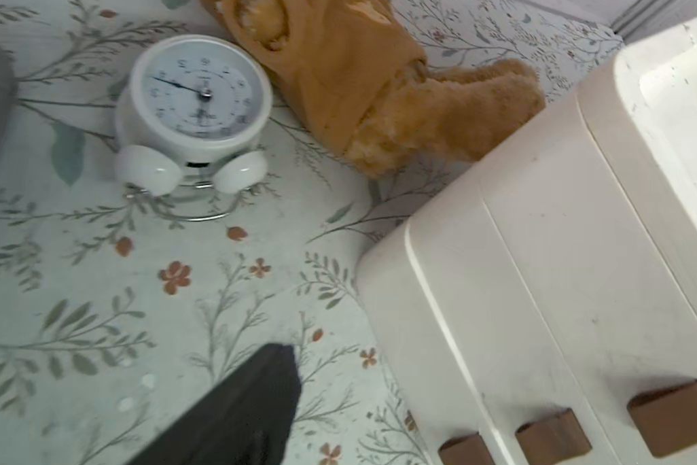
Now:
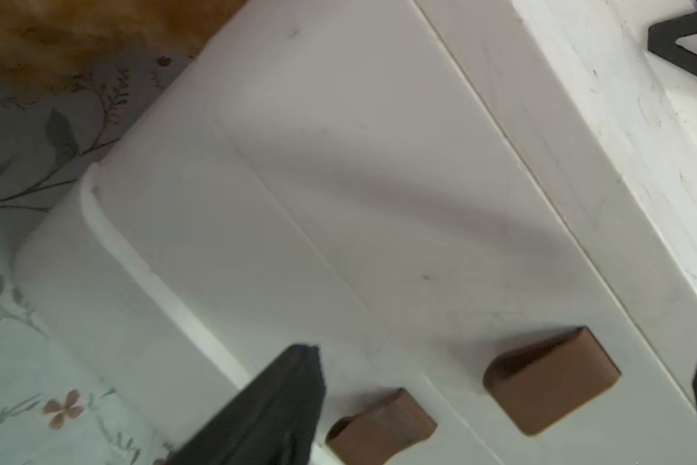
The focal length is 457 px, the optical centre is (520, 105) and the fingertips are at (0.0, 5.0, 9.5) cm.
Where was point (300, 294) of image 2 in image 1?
[513, 322]
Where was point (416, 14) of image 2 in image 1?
[600, 157]
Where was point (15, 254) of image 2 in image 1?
[359, 260]
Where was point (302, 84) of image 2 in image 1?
[536, 187]
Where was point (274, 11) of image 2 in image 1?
[522, 147]
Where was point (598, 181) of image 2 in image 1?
out of view
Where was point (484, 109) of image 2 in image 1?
[636, 215]
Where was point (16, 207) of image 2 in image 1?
[356, 231]
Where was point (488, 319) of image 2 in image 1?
[633, 361]
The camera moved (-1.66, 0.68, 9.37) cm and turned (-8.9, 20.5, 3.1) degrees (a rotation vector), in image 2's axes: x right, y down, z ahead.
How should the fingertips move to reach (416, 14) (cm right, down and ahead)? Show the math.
In image 1: (600, 157)
Lens distortion: small, but non-square pixels can throw off triangulation
Depth by eye ≈ 10.2 cm
Right of the camera = (x - centre x) × depth / focal length = (416 - 520) × 10.2 / 457 = -2.3 cm
Down from the camera = (y - centre y) × depth / focal length = (14 - 105) × 10.2 / 457 = -2.0 cm
From the fingertips = (right, down, depth) - fingertips = (-2.3, -2.0, 10.2) - (0.0, 5.0, 9.5) = (-2.3, -7.0, 0.7) cm
If I closed now, would that point be between the fingertips? no
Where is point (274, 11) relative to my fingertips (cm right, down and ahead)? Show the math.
In image 1: (522, 147)
Lens distortion: small
Corrected for the turn = (522, 147) rotated by (8.9, -20.5, -3.1) degrees = (352, 80)
Disparity in x = 352 - 274 = 78 px
Pixels from centre = 352 - 520 = -168 px
Depth = (focal length × move right - pixels from centre × move ahead) / disparity = (457 × (-1.66) - (-168) × 9.37) / 78 = (-758.62 - (-1574.16)) / 78 = 815.54 / 78 = 10.5 cm
Right of the camera = (x - centre x) × depth / focal length = (274 - 520) × 10.5 / 457 = -5.7 cm
Down from the camera = (y - centre y) × depth / focal length = (11 - 105) × 10.5 / 457 = -2.2 cm
From the fingertips = (right, down, depth) - fingertips = (-5.7, -2.2, 10.5) - (0.0, 5.0, 9.5) = (-5.7, -7.2, 1.0) cm
If I closed now, would that point be between the fingertips? no
